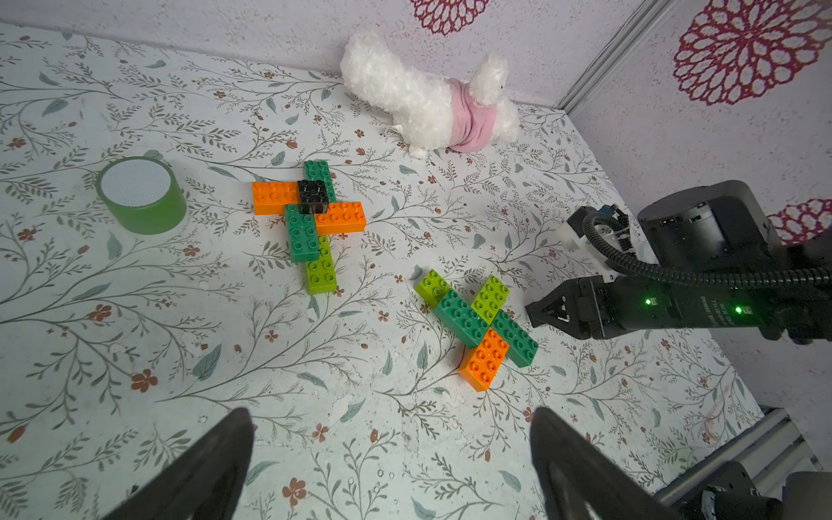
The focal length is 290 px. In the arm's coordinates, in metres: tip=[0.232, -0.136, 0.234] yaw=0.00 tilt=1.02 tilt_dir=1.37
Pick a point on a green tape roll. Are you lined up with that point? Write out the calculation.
Green tape roll: at (140, 198)
Going straight down, the gripper lands at: (321, 431)
Offset right in the image ≈ -0.194 m
Offset up in the image ≈ 0.176 m
Image right, in the arm's axes = (cos(yaw), sin(yaw)) = (cos(0.00), sin(0.00)) = (1.000, 0.000)
Image up, in the arm's axes = (-sin(yaw), cos(yaw)) = (0.000, 1.000)
Move = offset right × image right + offset up × image up = -0.194 × (1.000, 0.000) + 0.176 × (0.000, 1.000) = (-0.194, 0.176) m
Target = tip + move = (0.232, -0.136) + (-0.194, 0.176) = (0.038, 0.040) m
Length of the move = √((-0.194)² + 0.176²) = 0.262 m
Lined up (within 0.02 m)? 0.262 ≥ 0.02, so no
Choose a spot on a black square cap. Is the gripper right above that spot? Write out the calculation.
Black square cap: at (311, 195)
Going straight down, the gripper lands at: (321, 431)
Offset right in the image ≈ -0.045 m
Offset up in the image ≈ 0.221 m
Image right, in the arm's axes = (cos(yaw), sin(yaw)) = (cos(0.00), sin(0.00)) = (1.000, 0.000)
Image up, in the arm's axes = (-sin(yaw), cos(yaw)) = (0.000, 1.000)
Move = offset right × image right + offset up × image up = -0.045 × (1.000, 0.000) + 0.221 × (0.000, 1.000) = (-0.045, 0.221) m
Target = tip + move = (0.232, -0.136) + (-0.045, 0.221) = (0.187, 0.085) m
Length of the move = √((-0.045)² + 0.221²) = 0.226 m
Lined up (within 0.02 m)? 0.226 ≥ 0.02, so no
